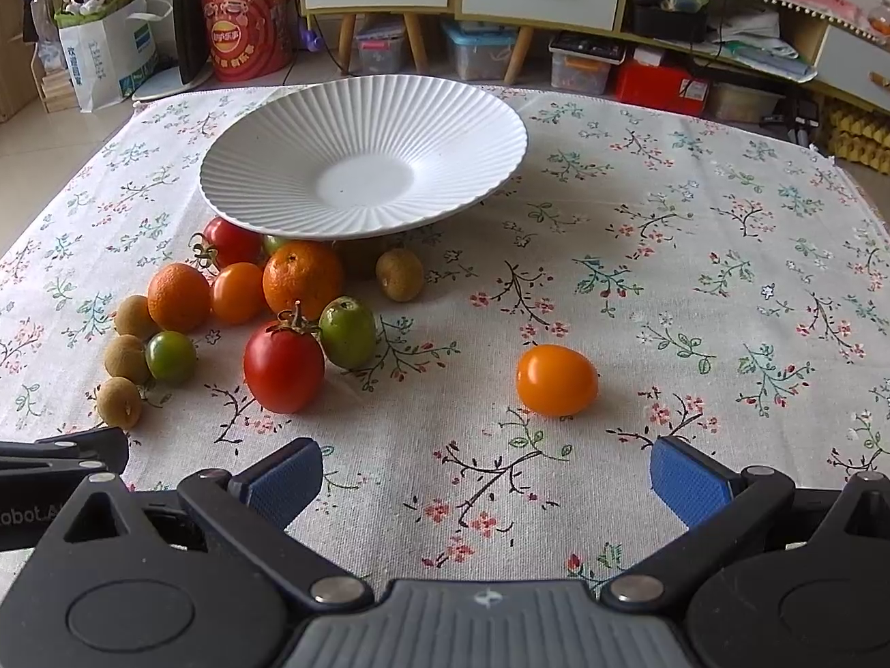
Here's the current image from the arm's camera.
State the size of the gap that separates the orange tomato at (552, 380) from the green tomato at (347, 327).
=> 2.6 inches
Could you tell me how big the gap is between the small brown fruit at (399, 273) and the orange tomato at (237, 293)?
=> 2.4 inches
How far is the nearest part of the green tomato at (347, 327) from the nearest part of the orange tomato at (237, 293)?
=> 2.0 inches
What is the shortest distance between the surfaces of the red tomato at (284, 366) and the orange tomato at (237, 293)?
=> 1.7 inches
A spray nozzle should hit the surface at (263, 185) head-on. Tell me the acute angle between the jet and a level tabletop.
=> 64 deg
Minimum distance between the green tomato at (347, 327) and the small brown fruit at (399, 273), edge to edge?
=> 1.1 inches
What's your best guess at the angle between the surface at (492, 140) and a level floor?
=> 30 deg
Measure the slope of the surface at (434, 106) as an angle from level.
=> 26 deg
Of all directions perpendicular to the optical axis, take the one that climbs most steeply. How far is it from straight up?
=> 51 deg
